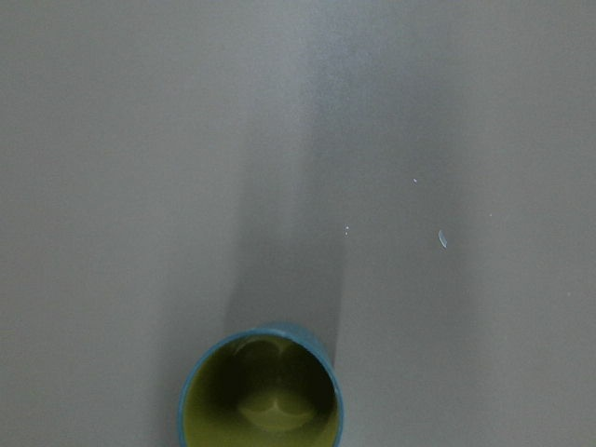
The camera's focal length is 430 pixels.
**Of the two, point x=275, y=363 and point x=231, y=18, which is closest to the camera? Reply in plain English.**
Checking point x=275, y=363 against point x=231, y=18, the one with less depth is point x=275, y=363.

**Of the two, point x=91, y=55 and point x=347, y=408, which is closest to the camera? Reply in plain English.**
Checking point x=91, y=55 against point x=347, y=408, the one with less depth is point x=347, y=408.

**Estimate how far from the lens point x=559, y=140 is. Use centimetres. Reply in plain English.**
Along the camera's viewing axis, point x=559, y=140 is 33.8 cm out.

